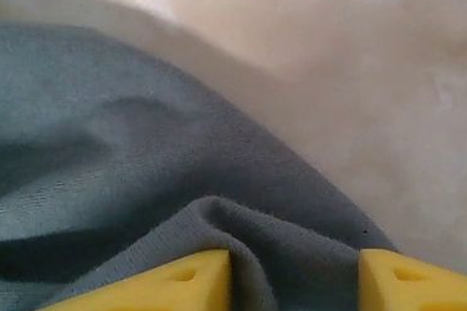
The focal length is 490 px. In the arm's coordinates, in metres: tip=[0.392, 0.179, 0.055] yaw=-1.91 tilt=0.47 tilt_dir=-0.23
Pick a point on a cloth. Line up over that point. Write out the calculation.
Cloth: at (67, 164)
Spot straight below the gripper: (297, 267)
Gap right in the image ≈ -0.054 m
Gap up in the image ≈ 0.019 m
Image right, in the arm's axes = (cos(yaw), sin(yaw)) = (cos(-1.91), sin(-1.91)) = (-0.333, -0.943)
Image up, in the arm's axes = (-sin(yaw), cos(yaw)) = (0.943, -0.333)
Move = gap right * image right + gap up * image up = -0.054 * (-0.333, -0.943) + 0.019 * (0.943, -0.333) = (0.036, 0.045) m
New position = tip + move = (0.392, 0.179) + (0.036, 0.045) = (0.428, 0.224) m
Distance to move = sqrt(0.036^2 + 0.045^2) = 0.058 m
Already lined up (within 0.02 m)? 0.058 >= 0.02, so no
